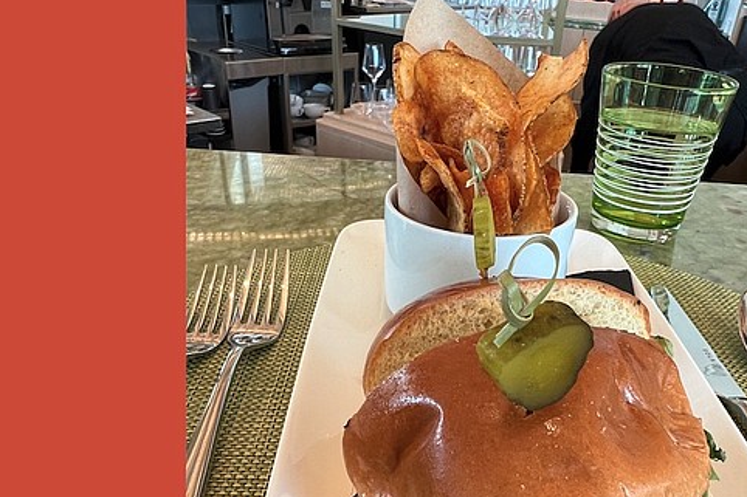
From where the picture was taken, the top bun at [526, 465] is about 22cm away.
